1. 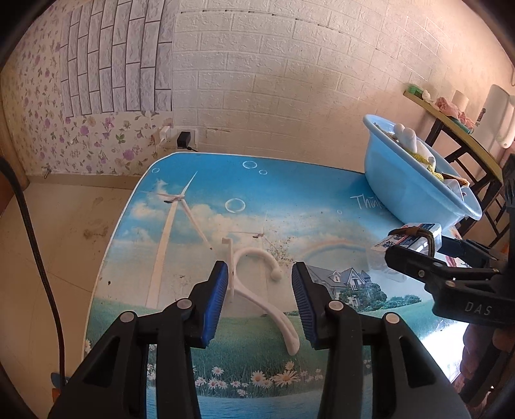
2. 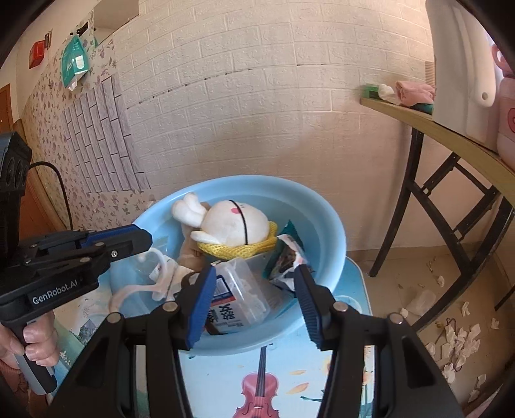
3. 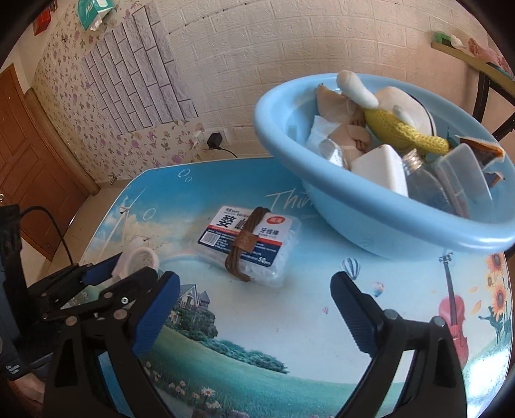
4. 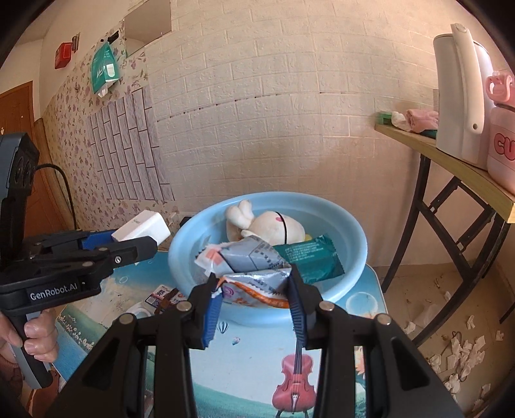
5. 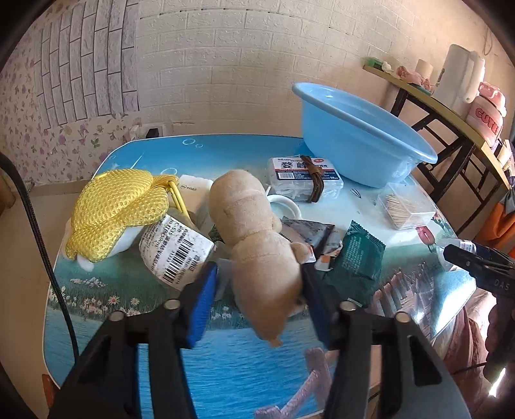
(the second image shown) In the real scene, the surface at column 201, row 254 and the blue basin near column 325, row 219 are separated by 16 centimetres, point to point.
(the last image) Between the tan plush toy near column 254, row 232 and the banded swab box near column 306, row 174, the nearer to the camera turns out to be the tan plush toy.
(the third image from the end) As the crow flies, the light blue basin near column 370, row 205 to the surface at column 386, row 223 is 1 centimetre.
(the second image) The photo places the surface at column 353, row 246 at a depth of 83 centimetres.
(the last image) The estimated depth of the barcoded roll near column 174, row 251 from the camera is 11 centimetres.
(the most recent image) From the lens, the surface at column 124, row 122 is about 63 centimetres away.
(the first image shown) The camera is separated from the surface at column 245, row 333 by 12 centimetres.
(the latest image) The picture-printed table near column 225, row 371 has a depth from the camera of 10 centimetres.
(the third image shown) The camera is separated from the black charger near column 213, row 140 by 76 centimetres.
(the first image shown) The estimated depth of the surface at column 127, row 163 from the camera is 80 centimetres.
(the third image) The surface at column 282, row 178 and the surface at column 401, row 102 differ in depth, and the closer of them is the surface at column 401, row 102.
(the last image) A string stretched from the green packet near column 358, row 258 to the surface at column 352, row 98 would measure 35 centimetres.
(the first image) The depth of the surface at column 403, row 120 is 61 centimetres.
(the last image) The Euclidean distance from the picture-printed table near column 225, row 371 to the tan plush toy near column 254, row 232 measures 10 centimetres.
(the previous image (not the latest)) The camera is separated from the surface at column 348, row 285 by 16 centimetres.
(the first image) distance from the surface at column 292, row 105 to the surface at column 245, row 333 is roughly 71 centimetres
